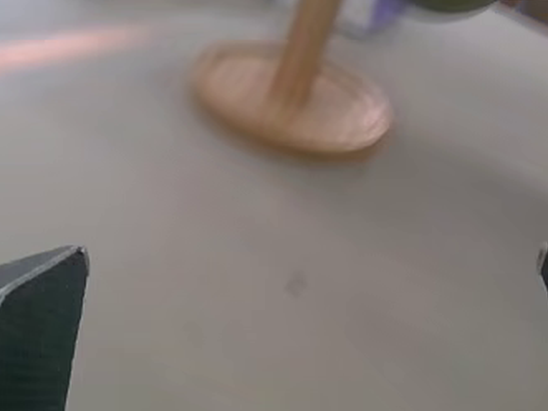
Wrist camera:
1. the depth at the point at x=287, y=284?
10.4 in
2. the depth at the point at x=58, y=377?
3.3 in
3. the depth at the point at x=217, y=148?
13.6 in
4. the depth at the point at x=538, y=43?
30.2 in
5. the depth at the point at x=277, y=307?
9.9 in
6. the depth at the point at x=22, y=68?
13.7 in
